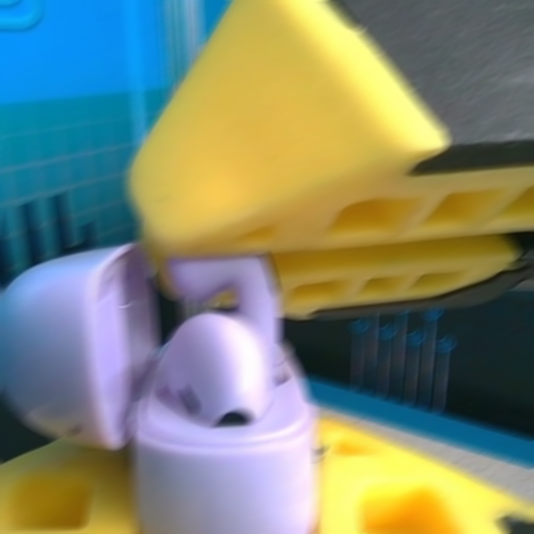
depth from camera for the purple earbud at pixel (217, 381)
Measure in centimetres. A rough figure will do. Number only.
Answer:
6
